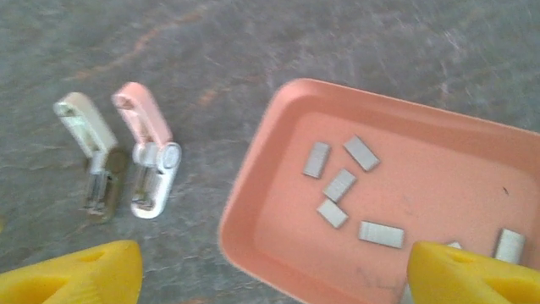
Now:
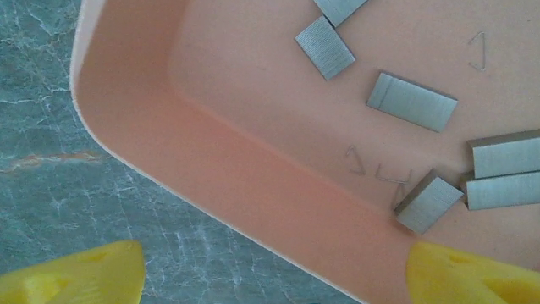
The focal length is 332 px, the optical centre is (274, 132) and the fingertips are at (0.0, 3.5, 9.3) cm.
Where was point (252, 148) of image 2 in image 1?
[301, 275]
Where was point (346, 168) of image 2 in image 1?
[359, 283]
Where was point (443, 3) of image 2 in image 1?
[383, 187]
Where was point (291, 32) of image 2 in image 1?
[314, 207]
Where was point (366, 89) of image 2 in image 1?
[357, 230]
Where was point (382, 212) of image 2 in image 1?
out of view
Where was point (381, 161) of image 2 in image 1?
[377, 274]
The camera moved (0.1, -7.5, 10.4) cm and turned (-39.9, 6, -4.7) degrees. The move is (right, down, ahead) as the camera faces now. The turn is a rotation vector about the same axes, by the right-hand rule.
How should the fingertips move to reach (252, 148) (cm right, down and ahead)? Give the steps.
In image 1: (301, 275)
Lens distortion: small
With the camera's turn undone = (301, 275) rotated by (39.9, -6, 4.7) degrees = (263, 33)
Shift in y = 33 - 148 = -115 px
Pixels from centre = 33 - 132 = -99 px
Depth = (focal length * move down - pixels from centre * move ahead) / shift = (332 * (-7.5) - (-99) * 10.4) / (-115) = (-2490 - (-1029.6)) / (-115) = -1460.4 / (-115) = 12.7 cm
Right of the camera = (x - centre x) * depth / focal length = (252 - 274) * 12.7 / 332 = -0.8 cm
Down from the camera = (y - centre y) * depth / focal length = (148 - 132) * 12.7 / 332 = 0.6 cm
From the fingertips = (right, down, depth) - fingertips = (-0.8, 0.6, 12.7) - (0.0, 3.5, 9.3) = (-0.8, -2.9, 3.4) cm
Between the fingers? no
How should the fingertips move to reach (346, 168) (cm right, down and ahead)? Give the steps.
In image 1: (359, 283)
Lens distortion: small
With the camera's turn undone = (359, 283) rotated by (39.9, -6, 4.7) degrees = (315, 44)
Shift in y = 44 - 168 = -124 px
Pixels from centre = 44 - 132 = -88 px
Depth = (focal length * move down - pixels from centre * move ahead) / shift = (332 * (-7.5) - (-88) * 10.4) / (-124) = (-2490 - (-915.2)) / (-124) = -1574.8 / (-124) = 12.7 cm
Right of the camera = (x - centre x) * depth / focal length = (346 - 274) * 12.7 / 332 = 2.8 cm
Down from the camera = (y - centre y) * depth / focal length = (168 - 132) * 12.7 / 332 = 1.4 cm
From the fingertips = (right, down, depth) - fingertips = (2.8, 1.4, 12.7) - (0.0, 3.5, 9.3) = (2.8, -2.1, 3.4) cm
Between the fingers? no
